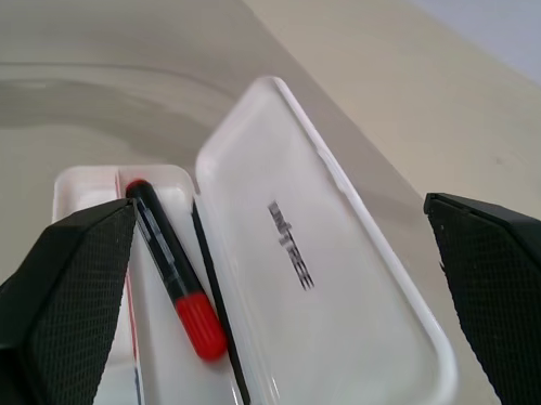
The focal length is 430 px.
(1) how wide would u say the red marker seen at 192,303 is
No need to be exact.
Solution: About 0.02 m.
